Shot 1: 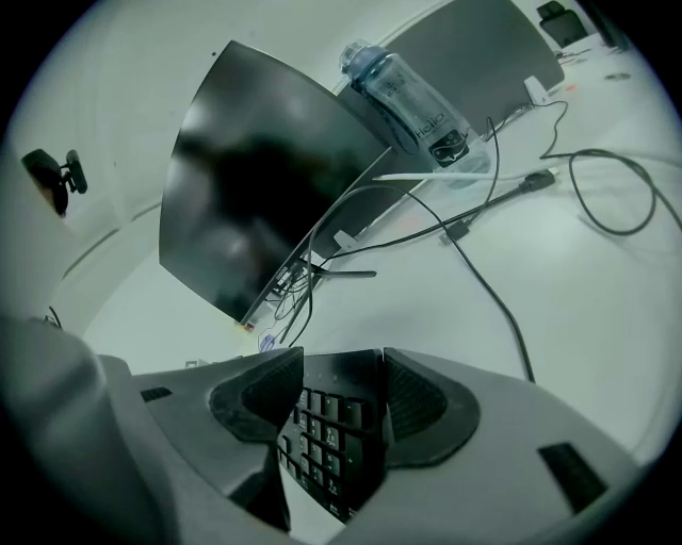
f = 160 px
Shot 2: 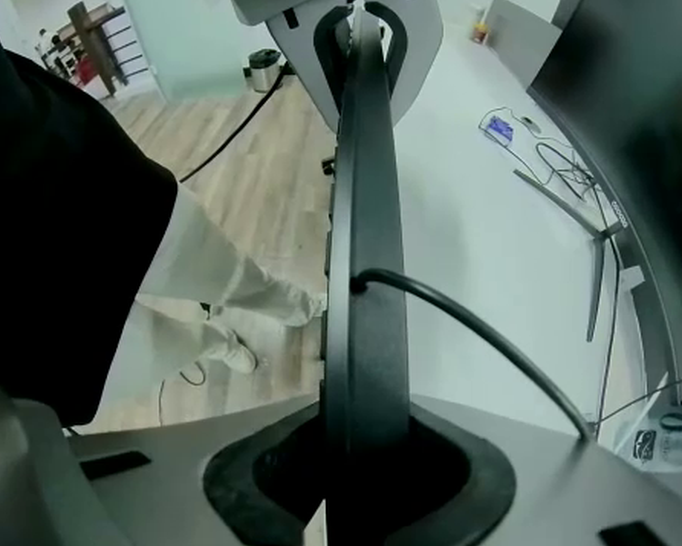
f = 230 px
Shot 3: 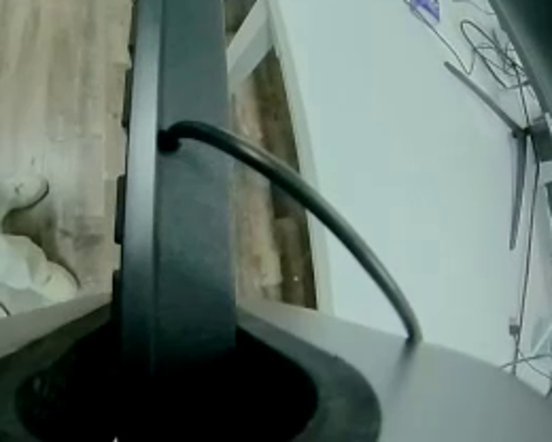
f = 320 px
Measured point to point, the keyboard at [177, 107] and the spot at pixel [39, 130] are 1.068 m apart.
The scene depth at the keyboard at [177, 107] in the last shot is 0.082 m.
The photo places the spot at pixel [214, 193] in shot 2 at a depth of 1.247 m.
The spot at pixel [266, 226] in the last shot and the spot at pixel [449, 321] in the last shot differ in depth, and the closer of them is the spot at pixel [449, 321] in the last shot.
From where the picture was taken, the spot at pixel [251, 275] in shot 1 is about 0.354 m away.
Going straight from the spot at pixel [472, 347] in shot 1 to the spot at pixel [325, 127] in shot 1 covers 0.307 m.
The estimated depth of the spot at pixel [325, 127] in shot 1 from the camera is 0.192 m.
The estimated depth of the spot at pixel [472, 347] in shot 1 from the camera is 0.083 m.
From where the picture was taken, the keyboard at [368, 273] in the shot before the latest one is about 0.083 m away.
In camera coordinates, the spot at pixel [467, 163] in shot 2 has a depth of 0.349 m.
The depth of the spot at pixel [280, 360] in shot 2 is 0.944 m.
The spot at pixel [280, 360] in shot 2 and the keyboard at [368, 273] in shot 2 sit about 0.976 m from each other.
